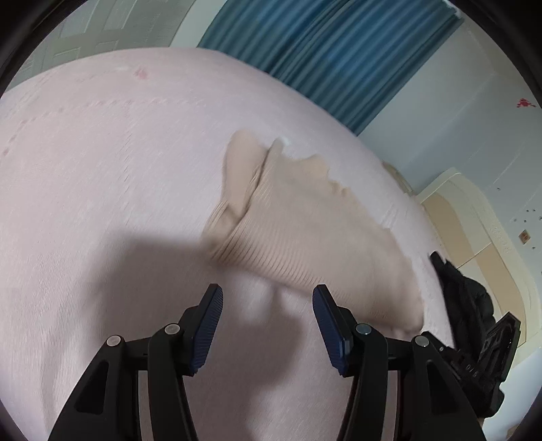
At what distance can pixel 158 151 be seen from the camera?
20.3 centimetres

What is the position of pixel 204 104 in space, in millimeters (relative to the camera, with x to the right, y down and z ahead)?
(-120, -251, 334)

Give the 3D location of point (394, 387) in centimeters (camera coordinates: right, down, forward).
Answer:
(16.8, 20.0, 18.1)

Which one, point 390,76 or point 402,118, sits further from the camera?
point 402,118

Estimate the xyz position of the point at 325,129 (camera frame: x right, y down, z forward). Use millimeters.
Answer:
(253, -454, 789)

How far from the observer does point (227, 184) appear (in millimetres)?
231

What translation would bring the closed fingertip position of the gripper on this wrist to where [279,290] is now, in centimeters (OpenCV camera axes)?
(1.2, 1.5, 5.4)

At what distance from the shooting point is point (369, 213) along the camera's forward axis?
17.69 inches

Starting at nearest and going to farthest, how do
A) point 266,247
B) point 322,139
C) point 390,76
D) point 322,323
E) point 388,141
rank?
1. point 322,323
2. point 266,247
3. point 322,139
4. point 390,76
5. point 388,141

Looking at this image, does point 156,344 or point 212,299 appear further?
point 212,299

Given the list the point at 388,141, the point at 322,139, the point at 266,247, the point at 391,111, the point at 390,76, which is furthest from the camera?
the point at 388,141

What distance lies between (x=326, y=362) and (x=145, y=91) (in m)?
0.478

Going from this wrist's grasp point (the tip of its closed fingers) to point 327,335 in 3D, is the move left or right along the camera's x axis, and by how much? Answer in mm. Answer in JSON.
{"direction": "right", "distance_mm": 28}

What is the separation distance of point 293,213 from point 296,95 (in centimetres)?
112.5

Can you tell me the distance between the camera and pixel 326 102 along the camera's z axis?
1.697 m

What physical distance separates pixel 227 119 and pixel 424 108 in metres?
2.344

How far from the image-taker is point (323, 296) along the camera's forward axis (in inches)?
4.00

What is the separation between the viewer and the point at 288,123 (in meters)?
0.523

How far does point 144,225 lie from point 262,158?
0.662ft

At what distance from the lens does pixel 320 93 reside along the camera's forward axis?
1635mm

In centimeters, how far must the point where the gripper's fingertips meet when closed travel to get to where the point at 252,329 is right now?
4.3

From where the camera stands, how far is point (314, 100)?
5.593 feet

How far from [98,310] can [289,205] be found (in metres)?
0.216

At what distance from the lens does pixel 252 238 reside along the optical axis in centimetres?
17.8

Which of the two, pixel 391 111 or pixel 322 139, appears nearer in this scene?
pixel 322 139

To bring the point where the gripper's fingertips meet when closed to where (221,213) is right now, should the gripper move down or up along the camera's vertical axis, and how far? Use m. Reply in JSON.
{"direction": "up", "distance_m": 0.056}

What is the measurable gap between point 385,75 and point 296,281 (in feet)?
7.403
